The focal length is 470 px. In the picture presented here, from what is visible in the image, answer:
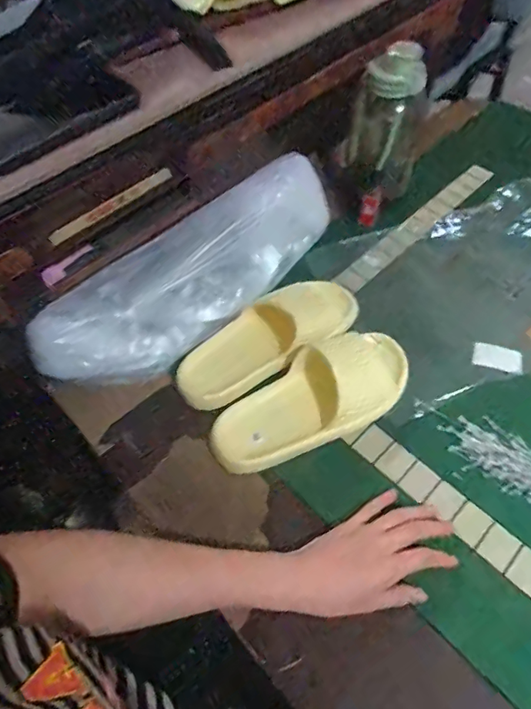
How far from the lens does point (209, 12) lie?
1.772 feet

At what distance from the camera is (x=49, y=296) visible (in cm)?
49.1

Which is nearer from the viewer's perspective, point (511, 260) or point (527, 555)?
point (527, 555)

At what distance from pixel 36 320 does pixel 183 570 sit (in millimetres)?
294

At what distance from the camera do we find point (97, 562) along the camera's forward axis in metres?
0.387

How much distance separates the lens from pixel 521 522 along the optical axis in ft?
1.575

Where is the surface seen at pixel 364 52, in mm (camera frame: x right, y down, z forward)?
(137, -418, 644)

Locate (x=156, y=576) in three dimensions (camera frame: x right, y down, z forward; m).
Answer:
(-0.095, 0.191, 0.407)

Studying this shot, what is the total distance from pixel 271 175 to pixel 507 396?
0.398 metres

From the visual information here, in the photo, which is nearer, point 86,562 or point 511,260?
point 86,562

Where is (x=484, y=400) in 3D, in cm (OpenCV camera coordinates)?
(25.4, 5.3, 54.9)

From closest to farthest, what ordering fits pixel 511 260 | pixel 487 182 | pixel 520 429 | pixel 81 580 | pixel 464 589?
pixel 81 580
pixel 464 589
pixel 520 429
pixel 511 260
pixel 487 182

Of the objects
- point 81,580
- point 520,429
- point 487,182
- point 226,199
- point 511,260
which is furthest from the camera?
point 487,182

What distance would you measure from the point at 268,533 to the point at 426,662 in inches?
6.98

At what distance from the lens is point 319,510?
49.8 centimetres

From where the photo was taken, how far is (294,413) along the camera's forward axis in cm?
51.7

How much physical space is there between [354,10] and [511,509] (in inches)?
25.69

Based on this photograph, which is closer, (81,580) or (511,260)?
(81,580)

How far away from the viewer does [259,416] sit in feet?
1.723

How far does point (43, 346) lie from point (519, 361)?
22.34 inches

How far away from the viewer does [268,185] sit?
0.604m

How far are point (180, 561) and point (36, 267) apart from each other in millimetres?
313

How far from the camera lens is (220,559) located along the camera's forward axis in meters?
0.424
